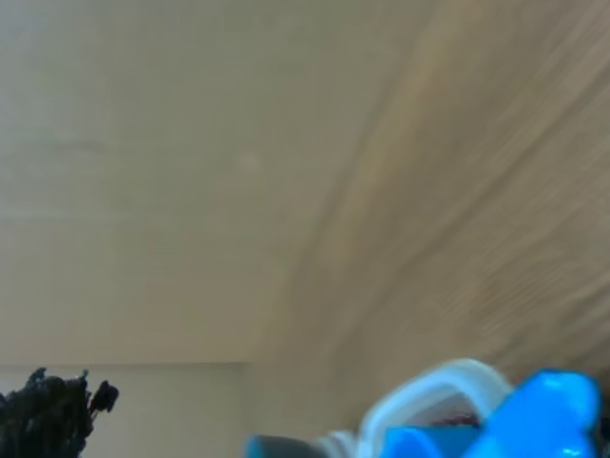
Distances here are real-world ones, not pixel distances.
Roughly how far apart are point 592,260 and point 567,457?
4.86 inches

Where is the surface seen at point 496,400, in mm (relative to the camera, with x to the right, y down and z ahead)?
(69, 61, 190)

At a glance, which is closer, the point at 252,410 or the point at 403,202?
the point at 403,202

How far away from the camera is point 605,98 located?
0.23 metres

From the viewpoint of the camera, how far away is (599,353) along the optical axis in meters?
0.23

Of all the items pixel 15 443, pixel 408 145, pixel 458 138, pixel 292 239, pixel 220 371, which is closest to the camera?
pixel 15 443

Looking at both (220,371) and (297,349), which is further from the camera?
(220,371)

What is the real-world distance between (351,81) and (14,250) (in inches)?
19.34

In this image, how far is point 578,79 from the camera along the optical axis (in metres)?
0.25

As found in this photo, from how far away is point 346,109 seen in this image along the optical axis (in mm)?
513

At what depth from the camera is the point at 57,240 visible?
27.55 inches

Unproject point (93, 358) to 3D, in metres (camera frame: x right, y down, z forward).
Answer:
(-0.421, 0.257, 1.143)

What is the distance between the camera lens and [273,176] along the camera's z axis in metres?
0.61

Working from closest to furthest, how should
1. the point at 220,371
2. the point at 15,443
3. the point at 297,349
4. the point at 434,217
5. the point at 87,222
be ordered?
the point at 15,443
the point at 434,217
the point at 87,222
the point at 297,349
the point at 220,371

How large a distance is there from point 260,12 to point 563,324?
11.85 inches

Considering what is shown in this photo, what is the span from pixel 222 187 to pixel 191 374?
78.6 cm

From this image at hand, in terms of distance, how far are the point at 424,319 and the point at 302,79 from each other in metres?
0.23

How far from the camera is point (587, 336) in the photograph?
23.9 centimetres

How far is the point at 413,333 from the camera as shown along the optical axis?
42.3cm

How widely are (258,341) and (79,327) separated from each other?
1.105 feet

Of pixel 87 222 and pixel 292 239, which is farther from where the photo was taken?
pixel 292 239

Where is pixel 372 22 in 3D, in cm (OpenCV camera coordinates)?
(5.4, -16.3, 41.9)

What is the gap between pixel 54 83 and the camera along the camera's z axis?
1.509ft
